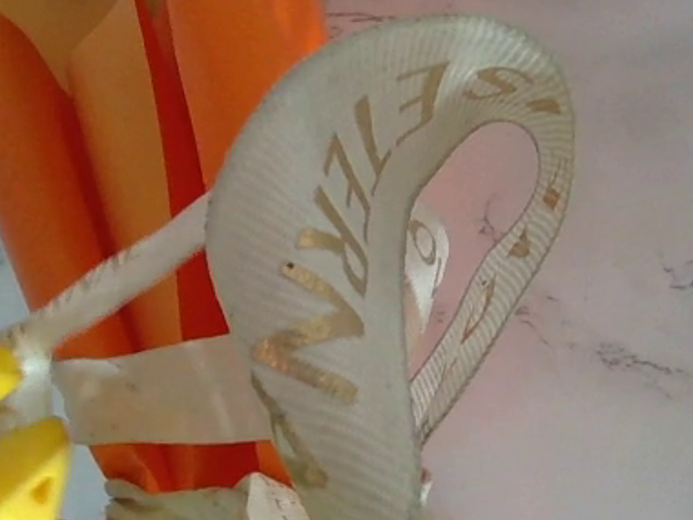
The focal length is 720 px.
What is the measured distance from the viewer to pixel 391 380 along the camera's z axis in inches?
2.62

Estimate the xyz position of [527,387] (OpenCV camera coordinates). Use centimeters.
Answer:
(5.4, 3.8, 21.1)

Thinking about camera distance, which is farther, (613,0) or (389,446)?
(613,0)

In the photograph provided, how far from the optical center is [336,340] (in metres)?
0.067

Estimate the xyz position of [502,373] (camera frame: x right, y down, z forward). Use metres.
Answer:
(0.047, 0.034, 0.215)

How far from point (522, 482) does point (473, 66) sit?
0.159m

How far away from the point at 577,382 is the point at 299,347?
0.517 feet

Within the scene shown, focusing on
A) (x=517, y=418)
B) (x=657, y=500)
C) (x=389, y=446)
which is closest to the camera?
(x=389, y=446)

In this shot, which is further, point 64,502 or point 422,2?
point 64,502

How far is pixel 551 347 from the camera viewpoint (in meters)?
0.208

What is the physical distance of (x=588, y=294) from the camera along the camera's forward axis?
8.02 inches

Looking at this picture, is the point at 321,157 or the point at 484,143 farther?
the point at 484,143

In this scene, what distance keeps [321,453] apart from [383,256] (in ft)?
0.069

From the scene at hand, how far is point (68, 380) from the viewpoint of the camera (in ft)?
0.572

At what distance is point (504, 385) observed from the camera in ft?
0.705

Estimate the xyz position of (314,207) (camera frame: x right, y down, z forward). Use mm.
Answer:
(-3, -5, 70)

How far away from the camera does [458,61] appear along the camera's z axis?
83 mm

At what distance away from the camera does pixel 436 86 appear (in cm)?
8.2

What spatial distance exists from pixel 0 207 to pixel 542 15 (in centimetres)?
18.3

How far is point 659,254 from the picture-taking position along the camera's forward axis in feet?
0.638

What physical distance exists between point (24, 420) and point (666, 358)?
16.6 centimetres

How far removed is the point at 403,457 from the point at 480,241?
0.163m

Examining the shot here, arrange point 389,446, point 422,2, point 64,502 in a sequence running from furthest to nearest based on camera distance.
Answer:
point 64,502 > point 422,2 > point 389,446
